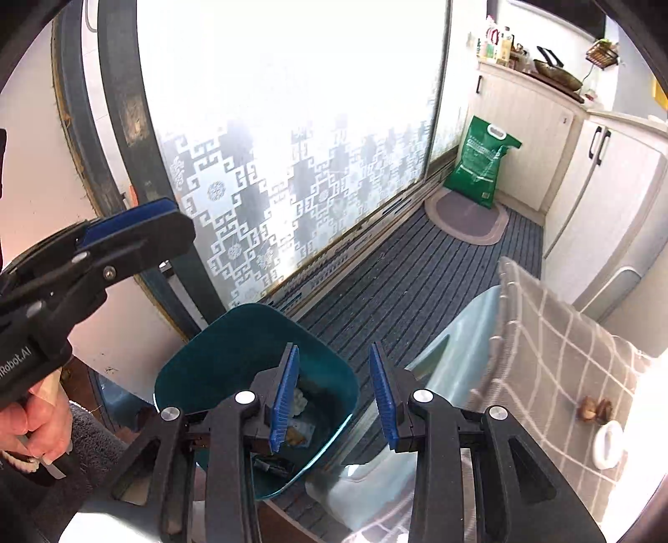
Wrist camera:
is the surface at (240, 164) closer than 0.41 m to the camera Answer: yes
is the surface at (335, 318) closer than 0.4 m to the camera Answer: no
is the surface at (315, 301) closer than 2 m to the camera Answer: yes
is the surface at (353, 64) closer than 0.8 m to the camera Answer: yes
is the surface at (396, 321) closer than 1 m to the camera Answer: yes
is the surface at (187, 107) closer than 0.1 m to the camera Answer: no
